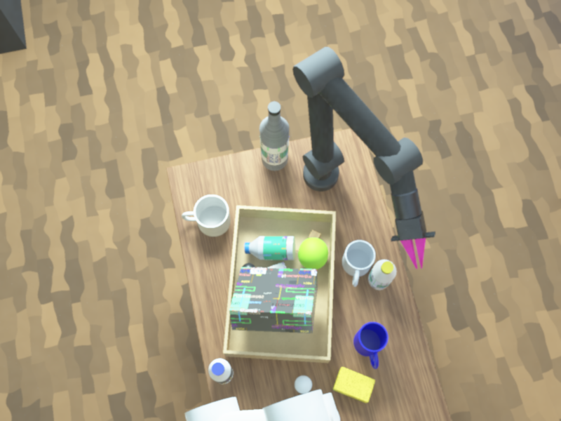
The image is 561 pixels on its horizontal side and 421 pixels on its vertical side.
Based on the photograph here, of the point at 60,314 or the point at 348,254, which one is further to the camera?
the point at 60,314

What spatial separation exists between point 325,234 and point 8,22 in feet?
5.299

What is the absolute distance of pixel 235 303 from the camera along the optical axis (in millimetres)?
1472

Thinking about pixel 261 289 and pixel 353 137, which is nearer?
pixel 261 289

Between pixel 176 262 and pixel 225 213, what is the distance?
27.29 inches

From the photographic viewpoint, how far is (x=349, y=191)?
1.747 metres

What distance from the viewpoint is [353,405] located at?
1.563 metres

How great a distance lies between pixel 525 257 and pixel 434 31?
1019 millimetres

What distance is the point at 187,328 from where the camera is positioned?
2.266m

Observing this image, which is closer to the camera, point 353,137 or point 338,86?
point 338,86

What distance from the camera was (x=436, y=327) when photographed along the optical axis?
2271mm

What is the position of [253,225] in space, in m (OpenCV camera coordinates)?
(-0.073, 0.041, 1.710)

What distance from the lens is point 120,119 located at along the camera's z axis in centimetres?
253.3

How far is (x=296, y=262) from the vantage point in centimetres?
167.7

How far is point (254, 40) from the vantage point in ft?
8.717

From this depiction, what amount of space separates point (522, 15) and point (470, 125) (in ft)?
1.946

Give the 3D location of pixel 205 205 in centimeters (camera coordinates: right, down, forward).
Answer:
(-20.2, -1.2, 170.8)
